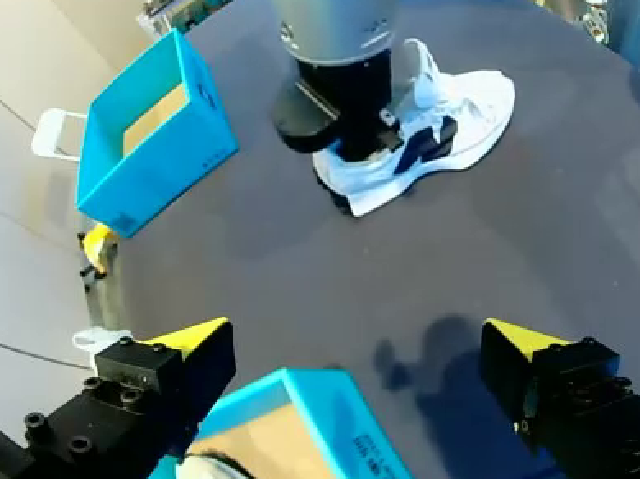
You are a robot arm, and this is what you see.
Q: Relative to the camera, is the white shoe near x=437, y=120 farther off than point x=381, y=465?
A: Yes.
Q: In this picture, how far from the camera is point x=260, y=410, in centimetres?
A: 36.6cm.
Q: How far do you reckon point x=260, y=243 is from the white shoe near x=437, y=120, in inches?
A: 11.7in.
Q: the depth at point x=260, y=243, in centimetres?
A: 50.2cm.
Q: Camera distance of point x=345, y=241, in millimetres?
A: 449mm.
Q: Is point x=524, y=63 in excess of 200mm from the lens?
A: Yes.
